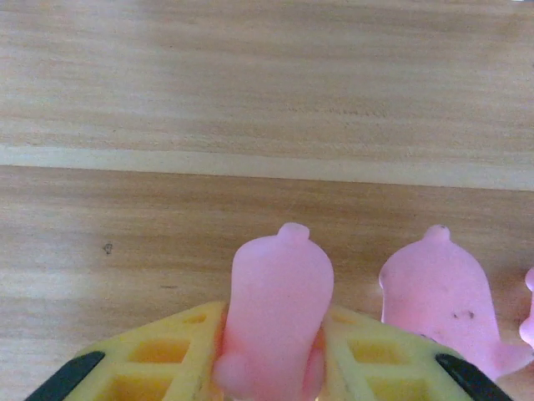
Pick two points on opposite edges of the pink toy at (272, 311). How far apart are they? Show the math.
Physical size ≈ 2.3 cm
Edges: (229, 307), (322, 317)
Apparent size = √((322 − 229)² + (317 − 307)²) = 94 px
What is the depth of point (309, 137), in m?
0.136
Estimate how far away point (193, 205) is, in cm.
12.2
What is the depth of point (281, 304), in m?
0.075
